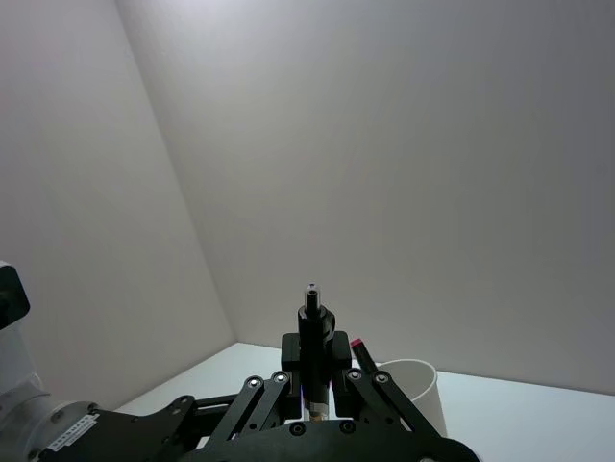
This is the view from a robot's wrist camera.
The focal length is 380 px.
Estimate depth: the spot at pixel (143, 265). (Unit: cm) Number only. 90.6
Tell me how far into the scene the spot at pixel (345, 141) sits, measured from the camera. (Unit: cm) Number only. 57.3
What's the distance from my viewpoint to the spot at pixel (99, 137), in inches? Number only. 34.1
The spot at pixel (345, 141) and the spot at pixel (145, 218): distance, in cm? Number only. 57.7
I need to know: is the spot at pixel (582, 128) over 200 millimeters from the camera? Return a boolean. True
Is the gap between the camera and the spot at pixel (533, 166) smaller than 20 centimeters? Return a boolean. False
